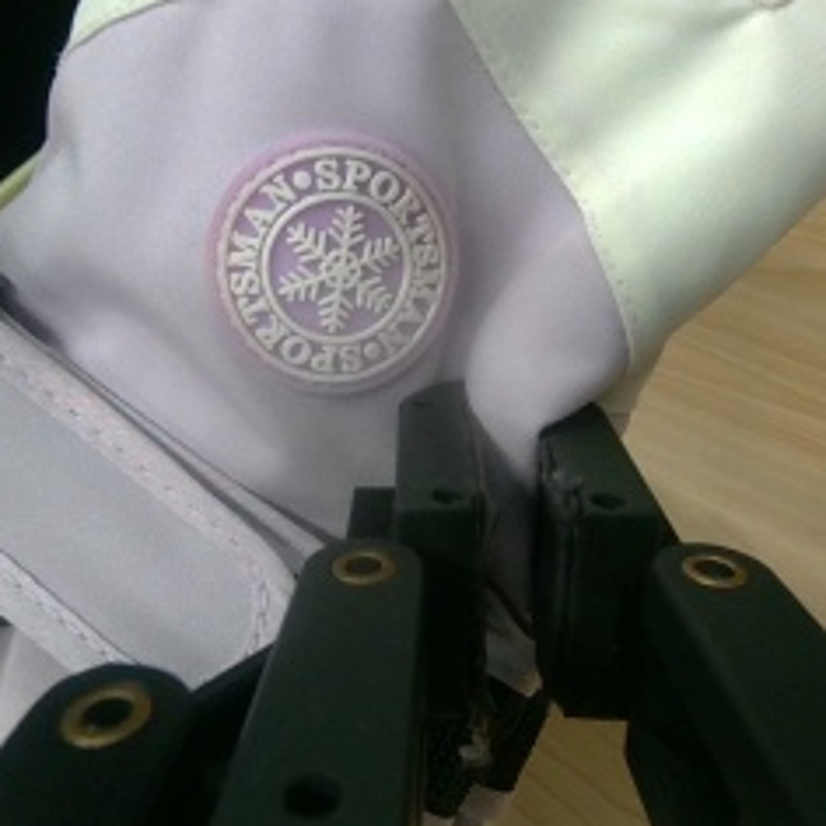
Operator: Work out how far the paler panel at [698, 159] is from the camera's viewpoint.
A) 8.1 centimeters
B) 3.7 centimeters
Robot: A) 8.1 centimeters
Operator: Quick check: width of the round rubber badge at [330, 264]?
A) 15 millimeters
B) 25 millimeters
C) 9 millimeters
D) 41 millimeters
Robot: B) 25 millimeters
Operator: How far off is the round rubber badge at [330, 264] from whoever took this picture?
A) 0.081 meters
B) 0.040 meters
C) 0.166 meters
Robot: A) 0.081 meters
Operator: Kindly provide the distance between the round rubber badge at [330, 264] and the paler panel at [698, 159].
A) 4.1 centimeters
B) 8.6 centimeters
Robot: A) 4.1 centimeters
